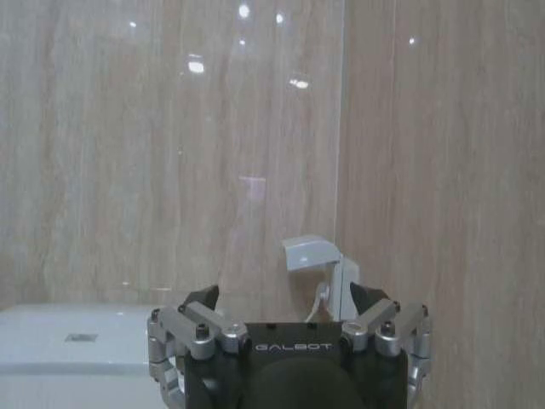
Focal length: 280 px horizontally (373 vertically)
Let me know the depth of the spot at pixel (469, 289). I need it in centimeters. 27.9
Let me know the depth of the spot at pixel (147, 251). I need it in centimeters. 56.7
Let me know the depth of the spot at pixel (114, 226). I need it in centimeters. 56.6
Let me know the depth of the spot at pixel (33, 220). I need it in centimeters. 55.1
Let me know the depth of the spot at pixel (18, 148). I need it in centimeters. 56.3
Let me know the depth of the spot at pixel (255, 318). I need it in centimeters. 57.5
